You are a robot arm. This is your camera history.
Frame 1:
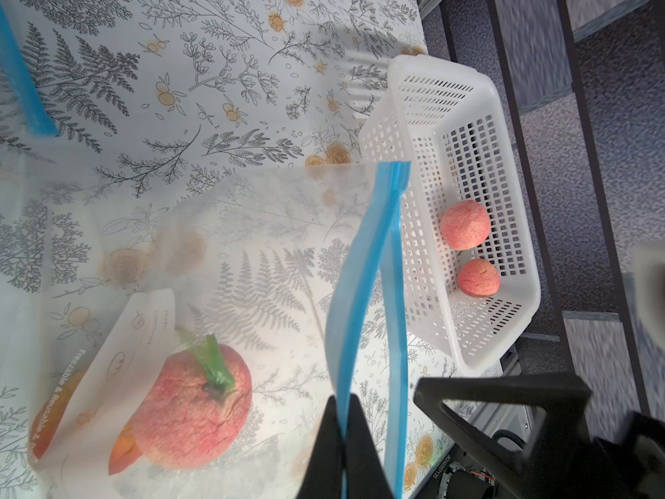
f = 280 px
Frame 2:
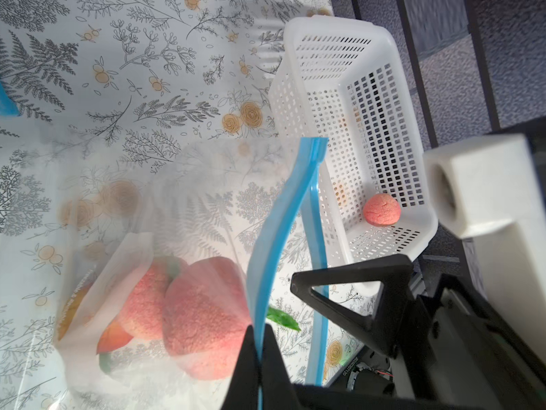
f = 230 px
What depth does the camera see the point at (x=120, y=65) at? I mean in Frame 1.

Approx. 23.8 cm.

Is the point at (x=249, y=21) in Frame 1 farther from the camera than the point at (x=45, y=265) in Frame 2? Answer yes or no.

Yes.

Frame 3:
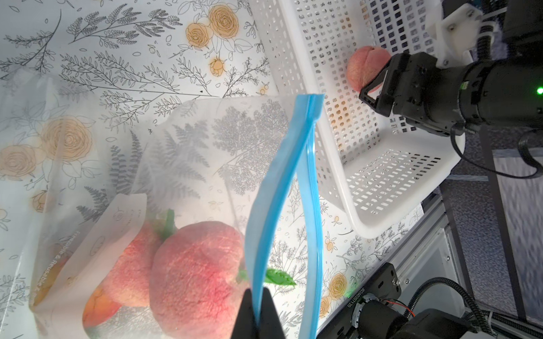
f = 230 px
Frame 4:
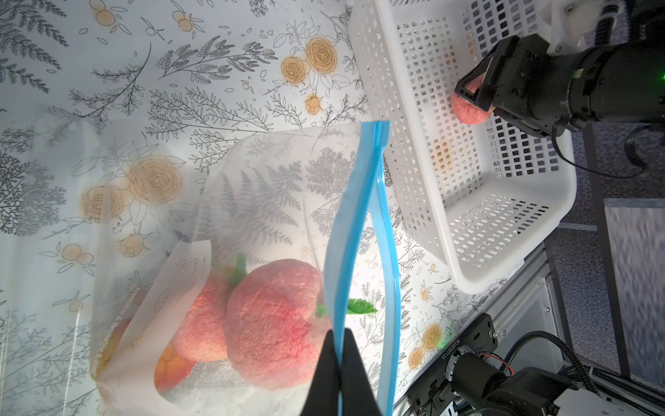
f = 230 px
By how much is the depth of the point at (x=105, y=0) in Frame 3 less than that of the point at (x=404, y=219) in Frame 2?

25.3 cm.

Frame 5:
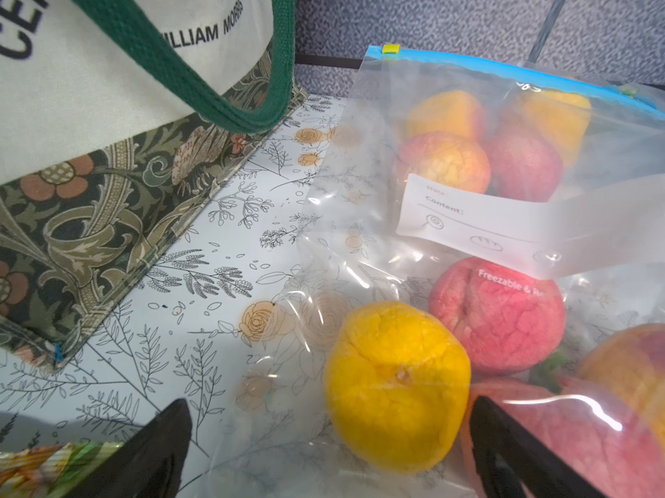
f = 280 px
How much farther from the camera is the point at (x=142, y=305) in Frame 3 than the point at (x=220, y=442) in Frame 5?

4.8 cm.

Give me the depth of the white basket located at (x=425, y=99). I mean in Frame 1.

Approx. 37.2 cm.

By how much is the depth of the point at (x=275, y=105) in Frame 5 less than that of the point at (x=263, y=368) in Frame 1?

9.6 cm.

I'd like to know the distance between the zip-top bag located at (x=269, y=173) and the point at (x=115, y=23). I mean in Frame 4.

Approx. 16.8 cm.

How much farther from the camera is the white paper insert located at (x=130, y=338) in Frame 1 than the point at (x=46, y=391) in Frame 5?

6.4 cm.

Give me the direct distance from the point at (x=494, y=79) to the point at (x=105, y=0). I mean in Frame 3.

Approx. 37.5 cm.

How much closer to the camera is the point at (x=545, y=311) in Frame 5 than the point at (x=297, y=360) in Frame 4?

3.1 cm.

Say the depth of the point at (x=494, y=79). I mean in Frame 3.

Approx. 22.1 cm.

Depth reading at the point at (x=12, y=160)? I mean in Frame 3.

Approx. 18.3 cm.

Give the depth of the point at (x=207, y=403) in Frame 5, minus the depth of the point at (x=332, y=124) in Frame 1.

-21.3 cm.

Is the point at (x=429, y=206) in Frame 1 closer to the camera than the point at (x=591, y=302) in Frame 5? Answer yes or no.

No.

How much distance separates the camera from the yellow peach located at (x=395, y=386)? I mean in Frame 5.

Approx. 10.7 cm.

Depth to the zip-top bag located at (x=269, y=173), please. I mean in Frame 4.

Approx. 25.3 cm.

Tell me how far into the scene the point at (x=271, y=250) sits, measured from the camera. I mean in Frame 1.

Approx. 29.7 cm.

